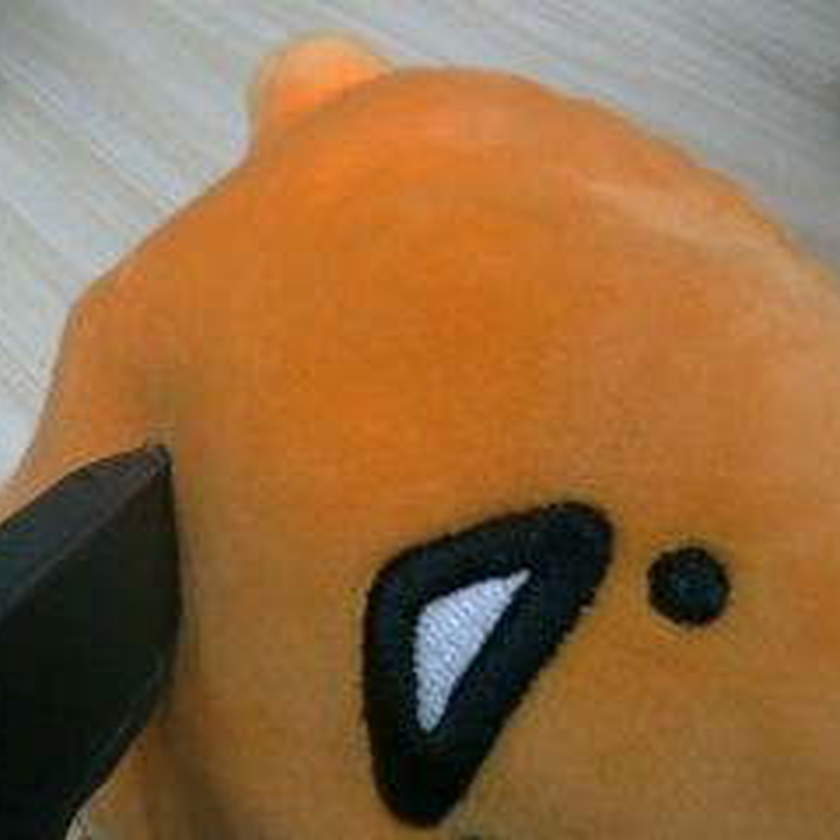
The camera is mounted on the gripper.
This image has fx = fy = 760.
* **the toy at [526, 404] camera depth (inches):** 2.9
